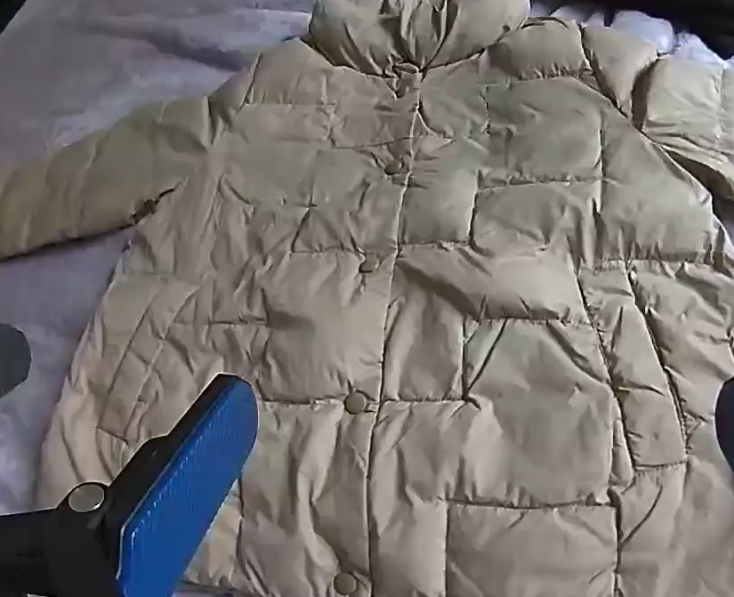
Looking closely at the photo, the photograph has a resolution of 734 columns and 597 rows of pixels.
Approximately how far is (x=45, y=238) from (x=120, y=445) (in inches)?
10.16

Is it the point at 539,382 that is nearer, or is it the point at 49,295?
the point at 539,382

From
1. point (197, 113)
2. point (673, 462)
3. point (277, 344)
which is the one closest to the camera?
point (673, 462)

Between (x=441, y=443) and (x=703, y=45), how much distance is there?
47.9 centimetres

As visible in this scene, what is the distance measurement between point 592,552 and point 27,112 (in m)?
0.924

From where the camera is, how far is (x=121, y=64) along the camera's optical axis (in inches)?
28.08

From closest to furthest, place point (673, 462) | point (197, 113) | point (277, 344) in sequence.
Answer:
1. point (673, 462)
2. point (277, 344)
3. point (197, 113)

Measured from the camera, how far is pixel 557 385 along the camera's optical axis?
31.7 centimetres

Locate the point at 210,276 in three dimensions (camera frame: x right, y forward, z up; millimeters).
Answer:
(-124, 422, 15)

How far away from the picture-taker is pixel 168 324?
404mm

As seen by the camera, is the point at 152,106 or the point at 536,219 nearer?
the point at 536,219

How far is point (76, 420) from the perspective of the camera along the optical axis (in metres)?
0.378

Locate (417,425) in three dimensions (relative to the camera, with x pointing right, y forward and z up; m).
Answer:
(0.028, 0.326, -0.077)

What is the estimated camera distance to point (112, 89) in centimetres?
68.1

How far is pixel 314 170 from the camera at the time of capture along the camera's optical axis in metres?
0.456

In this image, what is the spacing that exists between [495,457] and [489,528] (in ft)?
0.139

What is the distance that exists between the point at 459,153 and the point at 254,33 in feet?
1.219

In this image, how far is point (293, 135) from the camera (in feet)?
1.576

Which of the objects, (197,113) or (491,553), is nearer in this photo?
(491,553)

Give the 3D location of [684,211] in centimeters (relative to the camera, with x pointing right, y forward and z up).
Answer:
(22.6, 34.5, 6.0)

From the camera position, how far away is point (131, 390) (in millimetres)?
382

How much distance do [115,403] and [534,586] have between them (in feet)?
1.010

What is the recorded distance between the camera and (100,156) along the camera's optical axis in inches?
20.19
